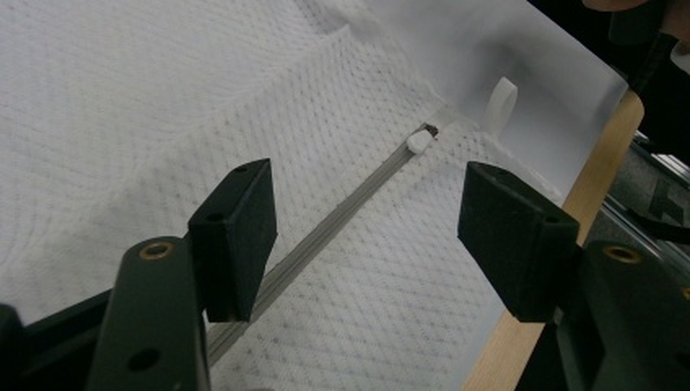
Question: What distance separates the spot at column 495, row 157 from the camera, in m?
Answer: 0.209 m

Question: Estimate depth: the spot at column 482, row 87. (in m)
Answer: 0.249 m

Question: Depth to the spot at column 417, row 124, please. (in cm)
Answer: 21.3 cm

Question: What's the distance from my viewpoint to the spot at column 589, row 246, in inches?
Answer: 2.9 in

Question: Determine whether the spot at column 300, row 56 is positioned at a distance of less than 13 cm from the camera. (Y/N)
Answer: N

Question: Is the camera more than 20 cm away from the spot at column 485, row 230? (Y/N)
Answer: N

